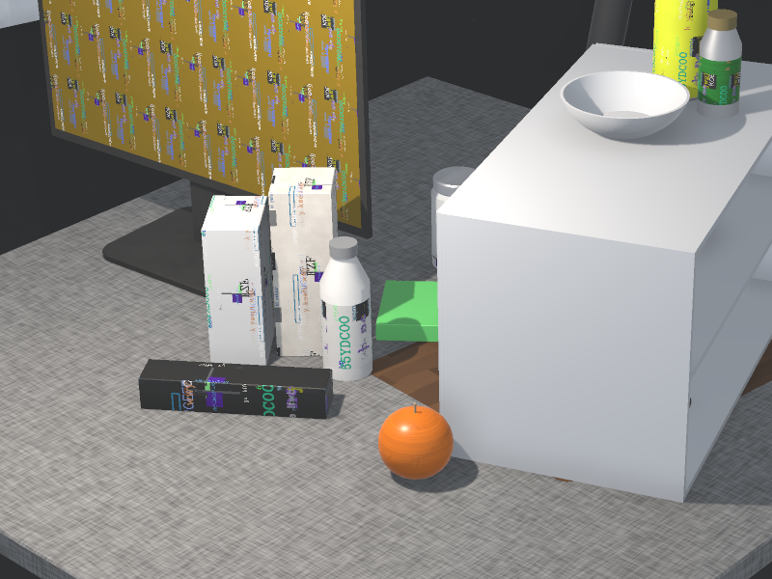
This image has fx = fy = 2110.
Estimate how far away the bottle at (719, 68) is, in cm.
220.8
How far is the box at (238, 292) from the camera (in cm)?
231.3
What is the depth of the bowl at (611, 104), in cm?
225.1
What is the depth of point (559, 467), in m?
2.09
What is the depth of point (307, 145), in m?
2.38
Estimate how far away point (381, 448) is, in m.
2.08
